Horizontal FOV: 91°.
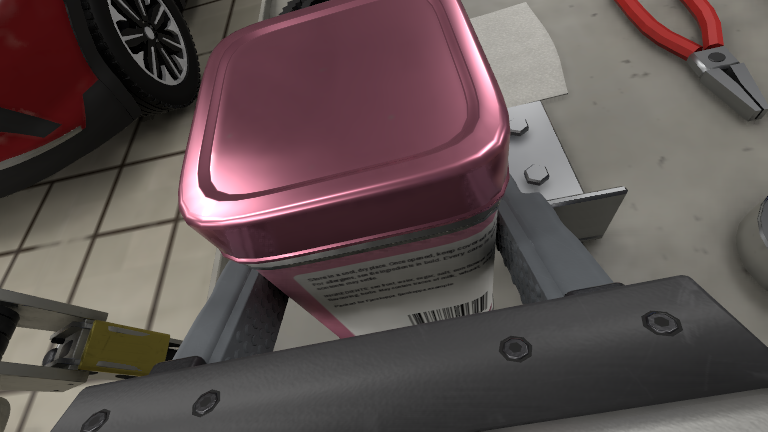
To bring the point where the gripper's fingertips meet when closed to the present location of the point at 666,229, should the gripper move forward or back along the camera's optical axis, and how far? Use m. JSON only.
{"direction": "forward", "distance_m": 0.070}

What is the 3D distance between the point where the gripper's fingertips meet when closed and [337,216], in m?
0.074

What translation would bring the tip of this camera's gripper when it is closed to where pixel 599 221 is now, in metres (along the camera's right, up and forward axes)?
(0.119, -0.006, 0.056)

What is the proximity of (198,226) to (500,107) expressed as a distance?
0.223 feet

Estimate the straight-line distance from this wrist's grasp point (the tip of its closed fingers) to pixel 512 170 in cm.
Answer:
14.2

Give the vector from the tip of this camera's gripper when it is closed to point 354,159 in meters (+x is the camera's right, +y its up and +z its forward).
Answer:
(-0.006, 0.009, -0.072)

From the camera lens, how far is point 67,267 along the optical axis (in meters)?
1.612

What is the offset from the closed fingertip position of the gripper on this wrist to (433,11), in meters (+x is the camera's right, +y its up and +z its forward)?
(0.013, 0.052, -0.050)

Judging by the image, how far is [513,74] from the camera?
0.314 metres

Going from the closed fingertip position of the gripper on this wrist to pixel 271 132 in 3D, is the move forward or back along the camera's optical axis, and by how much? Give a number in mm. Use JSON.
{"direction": "back", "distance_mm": 62}

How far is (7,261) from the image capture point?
1.712 meters

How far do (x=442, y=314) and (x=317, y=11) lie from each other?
11.2cm

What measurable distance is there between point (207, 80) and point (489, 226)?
3.46 inches

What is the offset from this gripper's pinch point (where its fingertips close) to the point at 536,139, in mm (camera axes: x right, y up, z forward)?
(108, 52, 117)

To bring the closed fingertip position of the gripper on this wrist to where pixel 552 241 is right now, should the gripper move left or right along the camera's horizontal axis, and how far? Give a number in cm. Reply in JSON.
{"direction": "right", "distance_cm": 4.2}

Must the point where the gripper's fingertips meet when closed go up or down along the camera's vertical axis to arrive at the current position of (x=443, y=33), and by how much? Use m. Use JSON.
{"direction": "up", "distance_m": 0.044}

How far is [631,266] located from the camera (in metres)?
0.216

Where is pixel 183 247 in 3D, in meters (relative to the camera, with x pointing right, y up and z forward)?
(-0.807, -0.127, 1.530)

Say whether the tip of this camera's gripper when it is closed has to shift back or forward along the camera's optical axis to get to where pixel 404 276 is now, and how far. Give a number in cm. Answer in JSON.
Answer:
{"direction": "back", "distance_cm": 4.1}

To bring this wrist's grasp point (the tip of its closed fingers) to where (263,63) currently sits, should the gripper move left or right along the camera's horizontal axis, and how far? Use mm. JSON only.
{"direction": "left", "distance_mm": 34}
